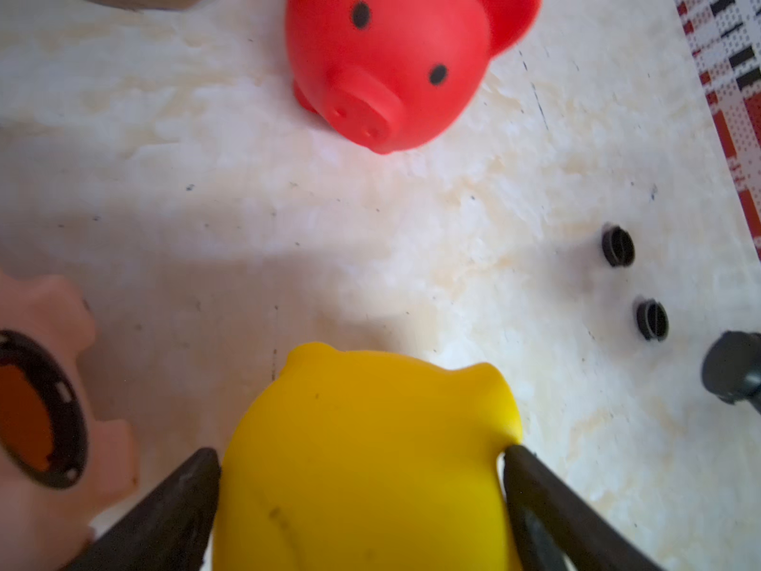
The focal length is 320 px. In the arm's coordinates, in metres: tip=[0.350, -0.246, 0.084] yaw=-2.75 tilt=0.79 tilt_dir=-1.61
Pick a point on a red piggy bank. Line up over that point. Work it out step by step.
Red piggy bank: pixel (389, 62)
Where the gripper would land: (301, 422)
Error right in the image ≈ 0.013 m
Error up in the image ≈ 0.136 m
Image right, in the arm's axes = (cos(yaw), sin(yaw)) = (cos(-2.75), sin(-2.75)) = (-0.924, -0.382)
Image up, in the arm's axes = (-sin(yaw), cos(yaw)) = (0.382, -0.924)
Move = error right · image right + error up · image up = 0.013 · (-0.924, -0.382) + 0.136 · (0.382, -0.924) = (0.040, -0.131) m
New position = tip + move = (0.350, -0.246) + (0.040, -0.131) = (0.390, -0.377) m
Distance to move = √(0.040² + (-0.131)²) = 0.137 m
Lined up to begin with (within 0.02 m)? 0.137 ≥ 0.02, so no
